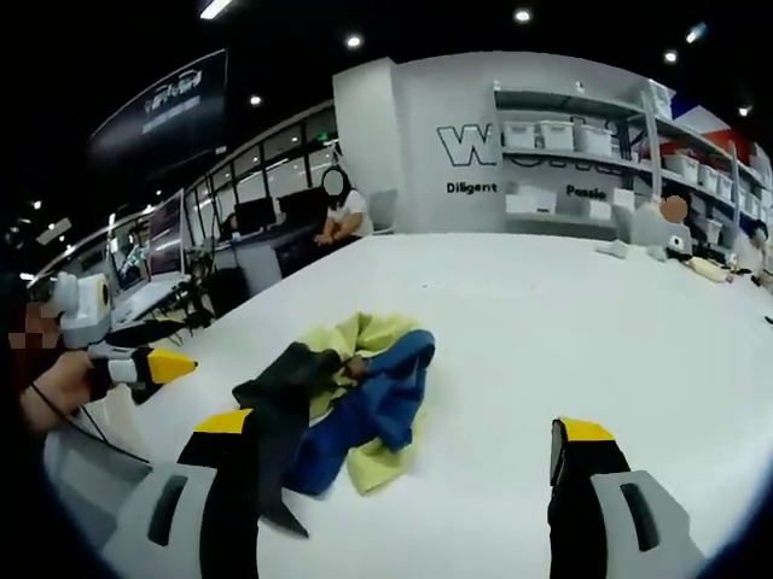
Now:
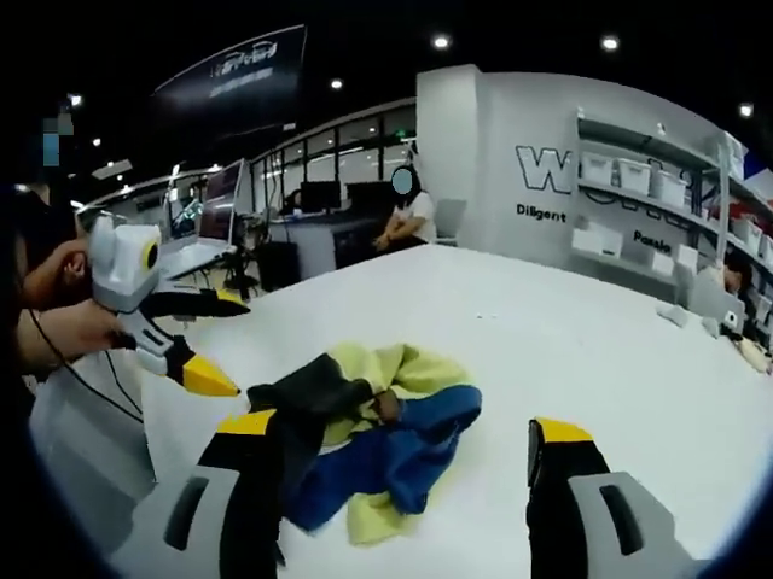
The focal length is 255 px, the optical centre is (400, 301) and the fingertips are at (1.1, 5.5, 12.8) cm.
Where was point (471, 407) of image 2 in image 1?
[425, 344]
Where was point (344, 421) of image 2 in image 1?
[324, 393]
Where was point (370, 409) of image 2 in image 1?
[342, 377]
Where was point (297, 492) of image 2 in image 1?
[295, 463]
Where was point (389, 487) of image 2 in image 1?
[377, 431]
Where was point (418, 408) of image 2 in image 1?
[381, 358]
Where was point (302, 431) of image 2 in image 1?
[289, 411]
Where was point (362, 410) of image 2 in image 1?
[336, 379]
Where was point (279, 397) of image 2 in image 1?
[262, 386]
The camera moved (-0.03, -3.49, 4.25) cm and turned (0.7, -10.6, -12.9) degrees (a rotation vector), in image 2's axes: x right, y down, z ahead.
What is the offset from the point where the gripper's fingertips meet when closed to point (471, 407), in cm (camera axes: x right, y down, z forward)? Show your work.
Same point in image 1: (425, 344)
Lens distortion: too large to triangulate
Depth by eye ~ 19.7 cm
Right of the camera ~ 6.0 cm
Down from the camera ~ 9.0 cm
Offset = (right, down, depth) - fingertips = (6.0, 9.0, 19.7) - (1.1, 5.5, 12.8) = (4.9, 3.5, 6.9) cm
Between the fingers? no
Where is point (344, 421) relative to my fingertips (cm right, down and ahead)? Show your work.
Same point in image 1: (324, 393)
Lens distortion: too large to triangulate
Depth by eye ~ 24.9 cm
Right of the camera ~ -6.1 cm
Down from the camera ~ 13.0 cm
Offset = (right, down, depth) - fingertips = (-6.1, 13.0, 24.9) - (1.1, 5.5, 12.8) = (-7.2, 7.5, 12.1) cm
Between the fingers? no
